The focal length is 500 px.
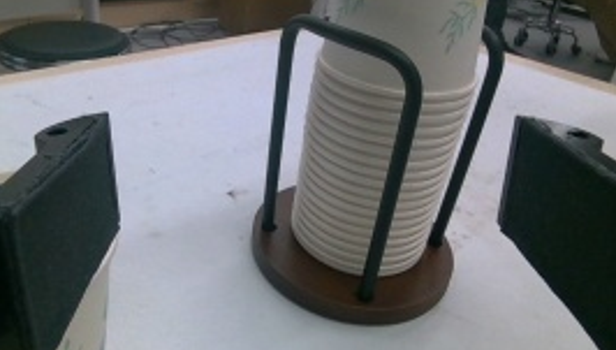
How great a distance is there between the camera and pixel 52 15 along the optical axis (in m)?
1.81

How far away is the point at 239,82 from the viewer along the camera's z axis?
482 millimetres

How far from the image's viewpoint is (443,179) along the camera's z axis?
0.814ft

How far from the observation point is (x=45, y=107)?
0.38 m

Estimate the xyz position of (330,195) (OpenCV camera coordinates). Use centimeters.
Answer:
(1.0, 0.9, 23.9)

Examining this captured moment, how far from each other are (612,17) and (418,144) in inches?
119.94

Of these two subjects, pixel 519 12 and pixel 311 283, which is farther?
pixel 519 12

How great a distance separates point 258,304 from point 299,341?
0.03m

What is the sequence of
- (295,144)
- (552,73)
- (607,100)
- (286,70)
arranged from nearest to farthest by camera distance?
(286,70), (295,144), (607,100), (552,73)

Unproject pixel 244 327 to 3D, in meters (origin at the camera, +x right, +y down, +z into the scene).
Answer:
(-0.029, 0.069, 0.230)

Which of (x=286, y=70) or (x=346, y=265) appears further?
(x=346, y=265)

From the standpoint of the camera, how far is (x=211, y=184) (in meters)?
0.33

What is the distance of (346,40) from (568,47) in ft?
11.53

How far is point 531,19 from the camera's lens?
11.714ft

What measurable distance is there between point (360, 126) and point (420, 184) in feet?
0.13

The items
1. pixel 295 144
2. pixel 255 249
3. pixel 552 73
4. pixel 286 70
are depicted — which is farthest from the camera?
pixel 552 73

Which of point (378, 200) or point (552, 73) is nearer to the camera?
point (378, 200)

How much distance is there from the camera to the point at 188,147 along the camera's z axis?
0.36 metres

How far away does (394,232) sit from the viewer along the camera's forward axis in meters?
0.24

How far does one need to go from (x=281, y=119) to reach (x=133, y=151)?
0.505 ft

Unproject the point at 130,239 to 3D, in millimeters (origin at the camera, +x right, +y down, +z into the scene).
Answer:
(-96, 35, 268)

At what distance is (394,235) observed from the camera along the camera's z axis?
0.793 ft

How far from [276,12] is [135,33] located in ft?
2.54
